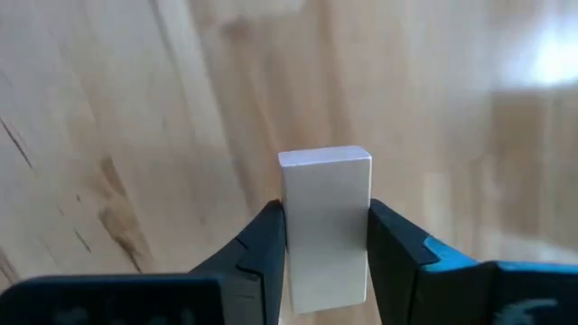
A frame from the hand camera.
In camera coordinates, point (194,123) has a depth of 0.116 metres.
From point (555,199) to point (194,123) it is 0.213 metres.
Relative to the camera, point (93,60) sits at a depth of 0.103 metres.
